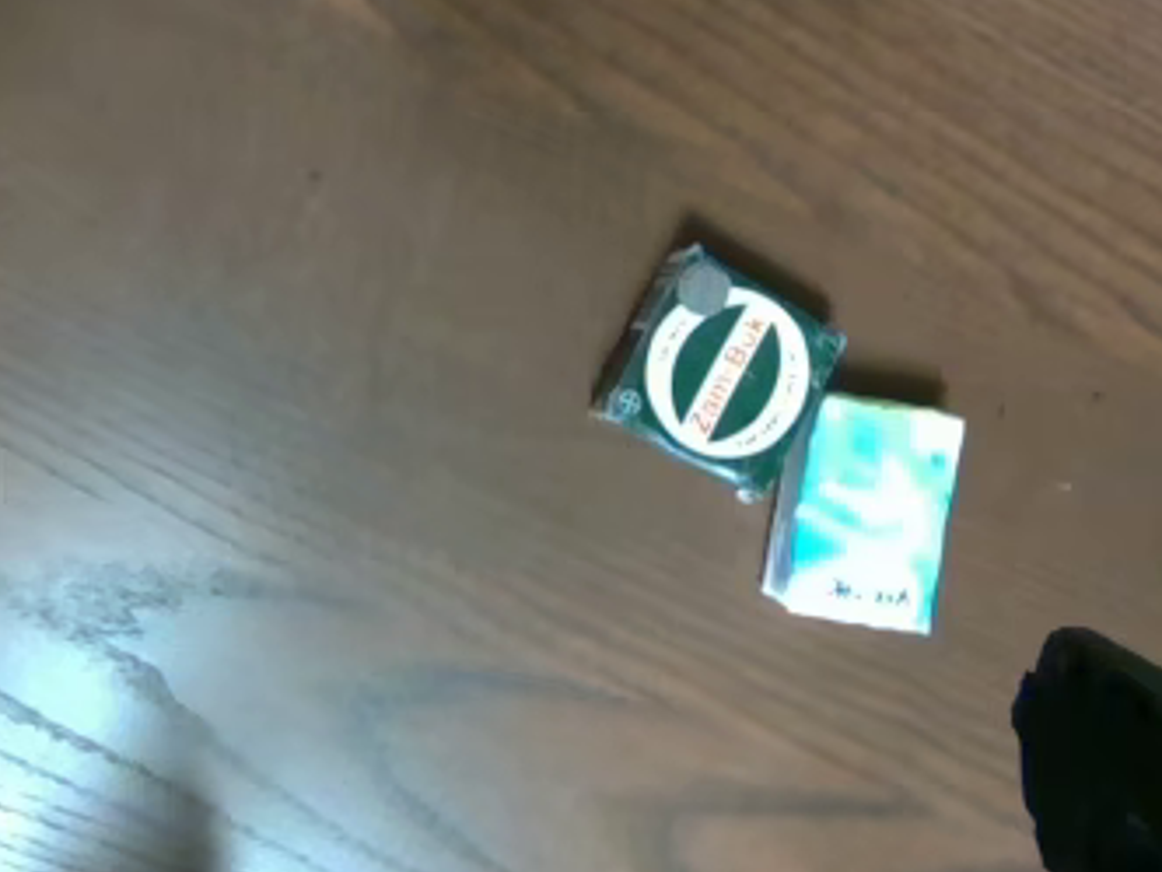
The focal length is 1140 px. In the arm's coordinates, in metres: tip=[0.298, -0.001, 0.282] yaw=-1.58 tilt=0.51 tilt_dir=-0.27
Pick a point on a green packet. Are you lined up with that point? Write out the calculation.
Green packet: at (715, 376)
Spot straight below the gripper: (336, 427)
Gap right in the picture ≈ 0.123 m
Gap up in the picture ≈ 0.019 m
Picture right, in the arm's axes = (cos(yaw), sin(yaw)) = (cos(-1.58), sin(-1.58)) = (-0.009, -1.000)
Picture up, in the arm's axes = (-sin(yaw), cos(yaw)) = (1.000, -0.009)
Move = gap right * picture right + gap up * picture up = 0.123 * (-0.009, -1.000) + 0.019 * (1.000, -0.009) = (0.018, -0.123) m
New position = tip + move = (0.298, -0.001) + (0.018, -0.123) = (0.316, -0.124) m
Length of the move = sqrt(0.018^2 + (-0.123)^2) = 0.124 m
Lined up (within 0.02 m)? 0.124 >= 0.02, so no
